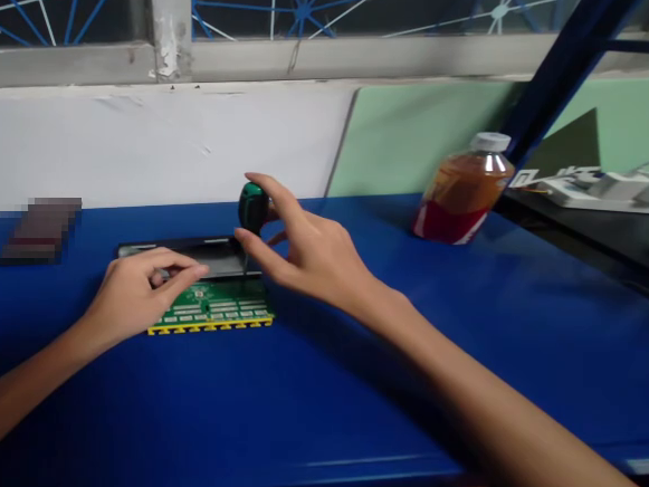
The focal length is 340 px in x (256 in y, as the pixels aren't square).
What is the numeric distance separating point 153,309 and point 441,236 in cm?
37.8

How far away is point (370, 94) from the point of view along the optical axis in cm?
47.8

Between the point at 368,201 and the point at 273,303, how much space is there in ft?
1.000

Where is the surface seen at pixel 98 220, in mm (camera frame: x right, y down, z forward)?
(-309, -28, 431)

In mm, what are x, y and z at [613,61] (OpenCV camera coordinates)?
(441, -391, 693)

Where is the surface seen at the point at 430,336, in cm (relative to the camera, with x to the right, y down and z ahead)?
(6.3, 7.9, 31.5)

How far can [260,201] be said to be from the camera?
288mm

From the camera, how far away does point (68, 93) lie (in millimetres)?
304

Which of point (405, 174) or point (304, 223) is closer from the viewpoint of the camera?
point (304, 223)

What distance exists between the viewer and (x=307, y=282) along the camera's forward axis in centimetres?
29.2

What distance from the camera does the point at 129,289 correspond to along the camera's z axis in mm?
265

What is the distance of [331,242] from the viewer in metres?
0.295

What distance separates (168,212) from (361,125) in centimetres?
33.0

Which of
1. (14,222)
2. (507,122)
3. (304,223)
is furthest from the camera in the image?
(507,122)

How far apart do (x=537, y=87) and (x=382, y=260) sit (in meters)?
0.375

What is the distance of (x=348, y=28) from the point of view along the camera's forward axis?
493 mm

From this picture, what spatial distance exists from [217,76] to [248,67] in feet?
0.168

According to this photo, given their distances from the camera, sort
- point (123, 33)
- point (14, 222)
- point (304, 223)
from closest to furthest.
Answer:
point (304, 223) < point (123, 33) < point (14, 222)

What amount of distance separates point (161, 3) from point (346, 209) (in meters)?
0.477

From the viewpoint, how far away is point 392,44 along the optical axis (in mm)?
541

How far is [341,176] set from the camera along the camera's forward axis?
0.585 meters

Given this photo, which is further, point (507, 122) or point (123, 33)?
point (507, 122)

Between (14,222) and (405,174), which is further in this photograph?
(405,174)
